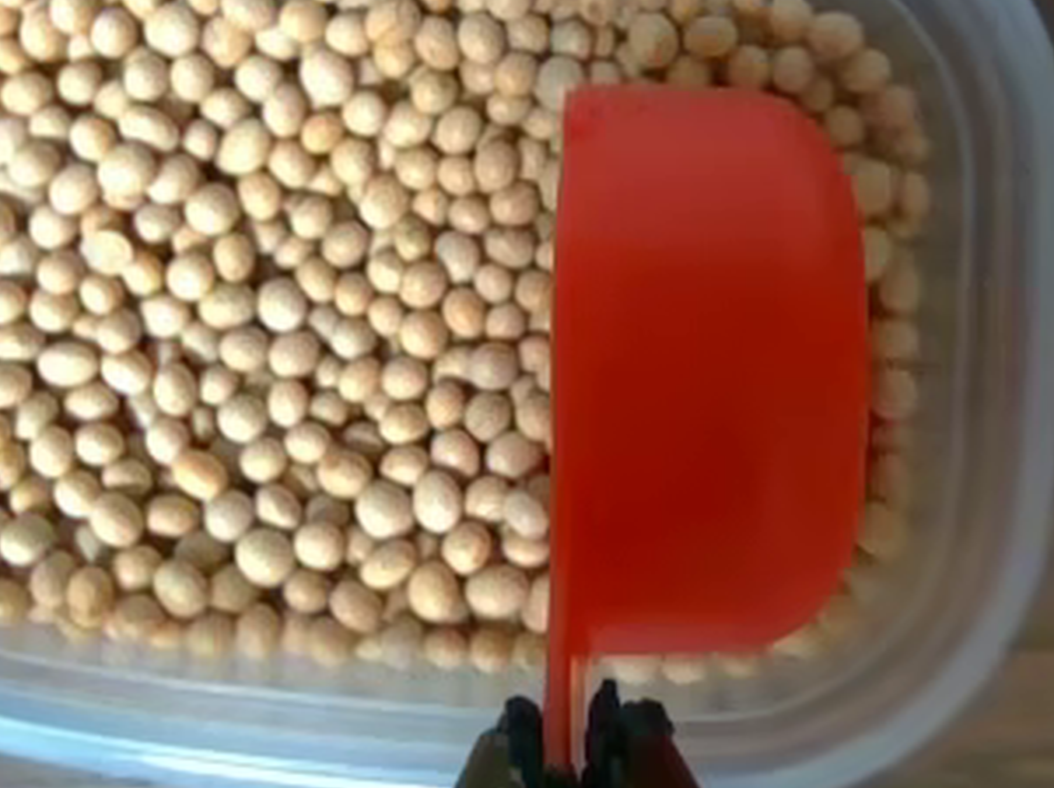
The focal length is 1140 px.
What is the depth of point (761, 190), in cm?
10.3
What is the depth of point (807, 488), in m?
0.101
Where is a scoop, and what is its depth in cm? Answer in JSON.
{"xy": [709, 337], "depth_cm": 9.8}
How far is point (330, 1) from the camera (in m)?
0.150
